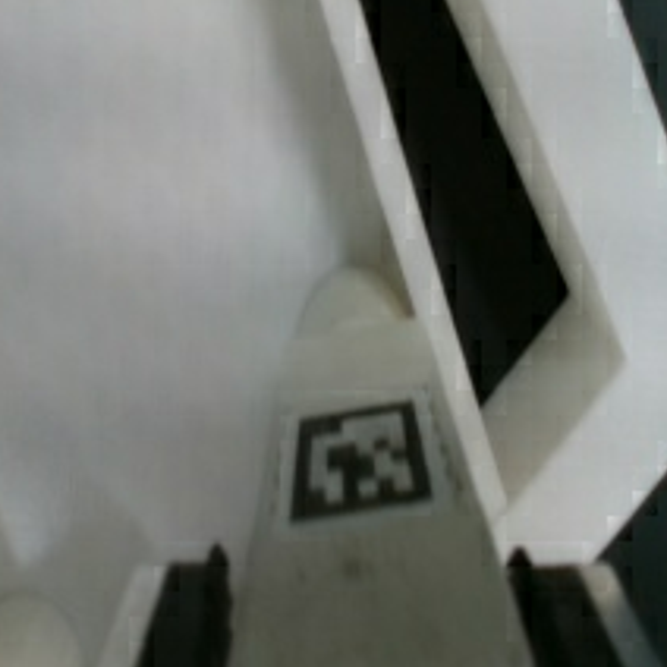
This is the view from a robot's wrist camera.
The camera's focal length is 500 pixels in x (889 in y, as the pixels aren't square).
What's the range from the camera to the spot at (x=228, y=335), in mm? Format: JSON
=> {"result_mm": 137}
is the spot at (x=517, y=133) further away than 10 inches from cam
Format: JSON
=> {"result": false}
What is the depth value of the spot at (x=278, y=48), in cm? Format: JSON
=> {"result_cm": 12.4}
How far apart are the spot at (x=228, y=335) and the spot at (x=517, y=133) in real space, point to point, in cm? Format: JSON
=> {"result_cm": 7.9}
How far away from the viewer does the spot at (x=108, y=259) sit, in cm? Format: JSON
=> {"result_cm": 13.3}
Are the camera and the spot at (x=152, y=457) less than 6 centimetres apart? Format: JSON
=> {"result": false}
